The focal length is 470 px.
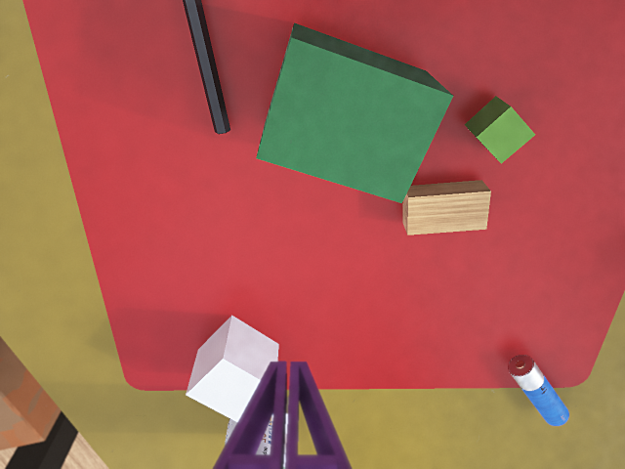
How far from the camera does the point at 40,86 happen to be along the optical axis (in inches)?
9.54

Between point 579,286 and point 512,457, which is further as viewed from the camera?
point 512,457

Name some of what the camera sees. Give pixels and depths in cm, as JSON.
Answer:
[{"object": "cube", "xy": [499, 129], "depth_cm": 23.5}, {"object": "hex key", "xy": [207, 64], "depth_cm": 23.1}, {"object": "battery", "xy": [538, 390], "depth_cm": 33.2}, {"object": "block", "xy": [351, 115], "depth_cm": 20.0}]

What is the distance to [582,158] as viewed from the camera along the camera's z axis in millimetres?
266

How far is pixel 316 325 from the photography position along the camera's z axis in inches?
12.74

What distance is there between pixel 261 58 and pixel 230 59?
1.5cm

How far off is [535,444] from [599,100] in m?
0.28

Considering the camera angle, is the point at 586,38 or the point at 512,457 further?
the point at 512,457

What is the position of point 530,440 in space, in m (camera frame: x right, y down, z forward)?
(0.178, 0.168, 0.387)

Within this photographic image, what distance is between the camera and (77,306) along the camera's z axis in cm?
31.3

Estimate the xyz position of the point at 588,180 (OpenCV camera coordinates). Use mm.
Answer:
(158, -31, 272)

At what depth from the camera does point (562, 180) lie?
27.2cm

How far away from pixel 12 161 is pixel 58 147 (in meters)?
0.03

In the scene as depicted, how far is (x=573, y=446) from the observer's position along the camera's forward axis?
39.2cm

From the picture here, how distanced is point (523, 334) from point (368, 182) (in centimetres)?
19.2

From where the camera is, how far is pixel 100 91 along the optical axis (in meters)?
0.24

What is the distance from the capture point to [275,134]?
203 mm

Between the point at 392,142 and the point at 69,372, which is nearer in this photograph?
the point at 392,142
